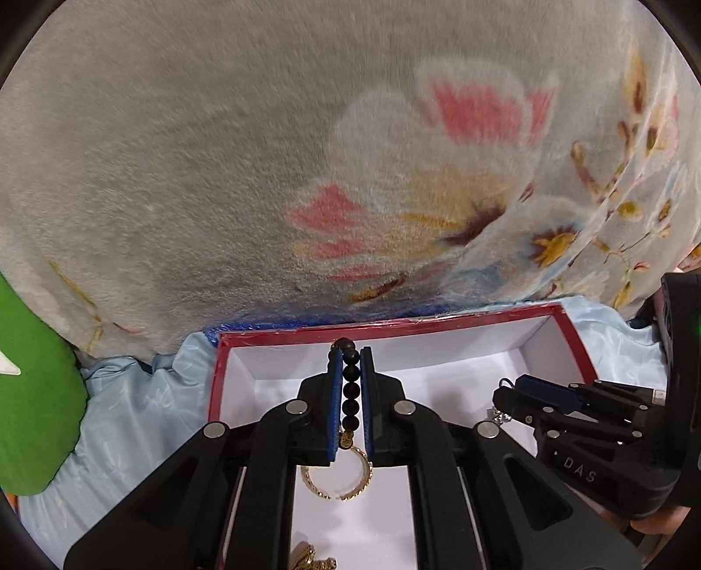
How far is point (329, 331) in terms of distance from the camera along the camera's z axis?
0.669 ft

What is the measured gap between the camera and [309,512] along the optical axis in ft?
0.57

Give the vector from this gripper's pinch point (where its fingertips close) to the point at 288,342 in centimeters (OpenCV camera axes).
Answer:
(-4.9, 1.1, 7.7)

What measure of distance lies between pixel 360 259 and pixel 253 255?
0.08 meters

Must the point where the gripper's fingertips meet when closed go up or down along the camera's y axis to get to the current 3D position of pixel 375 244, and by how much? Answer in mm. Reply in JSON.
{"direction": "up", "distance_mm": 65}

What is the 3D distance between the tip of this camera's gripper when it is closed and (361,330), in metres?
0.08

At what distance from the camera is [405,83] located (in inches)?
4.12

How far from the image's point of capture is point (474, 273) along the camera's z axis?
0.26 metres

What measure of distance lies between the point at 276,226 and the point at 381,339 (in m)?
0.12

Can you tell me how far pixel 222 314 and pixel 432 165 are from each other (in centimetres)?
22.0

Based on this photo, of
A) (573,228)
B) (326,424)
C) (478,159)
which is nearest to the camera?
(326,424)

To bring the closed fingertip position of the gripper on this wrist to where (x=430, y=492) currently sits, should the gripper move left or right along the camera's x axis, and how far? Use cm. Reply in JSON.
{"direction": "right", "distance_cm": 1.7}

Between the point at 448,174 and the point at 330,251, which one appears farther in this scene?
the point at 330,251

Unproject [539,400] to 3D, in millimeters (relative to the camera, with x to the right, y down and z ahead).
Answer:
(118, 72, 126)

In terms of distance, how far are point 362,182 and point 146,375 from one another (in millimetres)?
343

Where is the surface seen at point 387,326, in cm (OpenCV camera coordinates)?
(2.9, 3.2, 20.5)

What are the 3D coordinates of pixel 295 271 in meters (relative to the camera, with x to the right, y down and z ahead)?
(-0.043, -0.010, 0.210)

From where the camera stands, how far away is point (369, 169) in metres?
0.14

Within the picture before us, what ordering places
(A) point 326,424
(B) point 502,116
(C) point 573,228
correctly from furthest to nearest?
(C) point 573,228 > (B) point 502,116 > (A) point 326,424

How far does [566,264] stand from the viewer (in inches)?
11.08

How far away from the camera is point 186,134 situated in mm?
106

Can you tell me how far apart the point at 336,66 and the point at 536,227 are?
0.22 meters

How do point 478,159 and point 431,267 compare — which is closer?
point 478,159

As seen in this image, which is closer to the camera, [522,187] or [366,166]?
[366,166]

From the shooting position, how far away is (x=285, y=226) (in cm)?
17.1

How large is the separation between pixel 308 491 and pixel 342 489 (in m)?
0.03

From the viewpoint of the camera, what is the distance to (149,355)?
25.6cm
